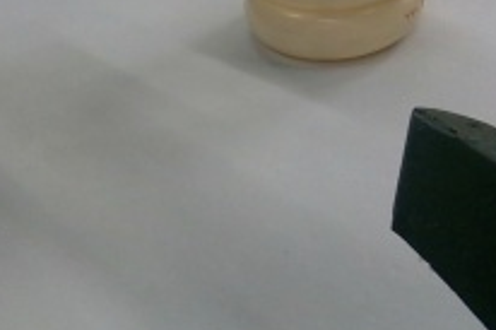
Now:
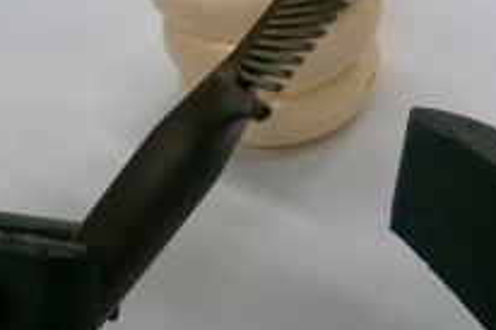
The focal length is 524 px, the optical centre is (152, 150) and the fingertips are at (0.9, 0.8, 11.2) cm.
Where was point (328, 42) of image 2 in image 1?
out of view
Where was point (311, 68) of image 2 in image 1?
out of view
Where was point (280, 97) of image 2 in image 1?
[327, 12]
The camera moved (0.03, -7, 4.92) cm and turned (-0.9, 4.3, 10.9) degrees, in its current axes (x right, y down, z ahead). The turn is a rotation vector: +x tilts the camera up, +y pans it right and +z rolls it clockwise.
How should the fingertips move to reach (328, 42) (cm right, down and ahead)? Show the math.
Same point in image 1: out of view, so can't triangulate
Depth by eye ≈ 21.7 cm
Right of the camera = (x - centre x) · depth / focal length = (328 - 152) · 21.7 / 524 = 7.3 cm
Down from the camera = (y - centre y) · depth / focal length = (42 - 150) · 21.7 / 524 = -4.5 cm
From the fingertips = (right, down, depth) - fingertips = (7.3, -4.5, 21.7) - (0.9, 0.8, 11.2) = (6.4, -5.3, 10.5) cm
Would the fingertips close on that exact spot? no
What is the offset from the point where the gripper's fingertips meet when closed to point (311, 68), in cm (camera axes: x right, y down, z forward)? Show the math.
Same point in image 1: out of view, so can't triangulate
Depth by eye ≈ 22.3 cm
Right of the camera = (x - centre x) · depth / focal length = (311 - 152) · 22.3 / 524 = 6.8 cm
Down from the camera = (y - centre y) · depth / focal length = (68 - 150) · 22.3 / 524 = -3.5 cm
From the fingertips = (right, down, depth) - fingertips = (6.8, -3.5, 22.3) - (0.9, 0.8, 11.2) = (5.9, -4.3, 11.1) cm
Would the fingertips close on that exact spot? no
